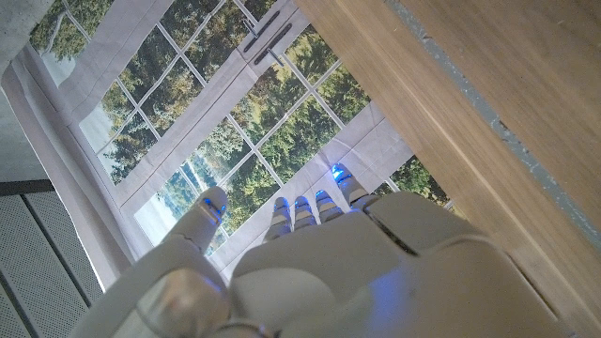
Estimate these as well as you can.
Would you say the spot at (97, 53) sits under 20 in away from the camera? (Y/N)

N.

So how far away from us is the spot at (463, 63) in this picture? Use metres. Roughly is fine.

0.21

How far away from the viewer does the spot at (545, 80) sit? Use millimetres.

155

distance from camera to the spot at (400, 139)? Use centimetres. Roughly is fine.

49

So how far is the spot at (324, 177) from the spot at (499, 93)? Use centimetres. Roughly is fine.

35

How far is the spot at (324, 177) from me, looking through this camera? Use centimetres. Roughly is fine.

51

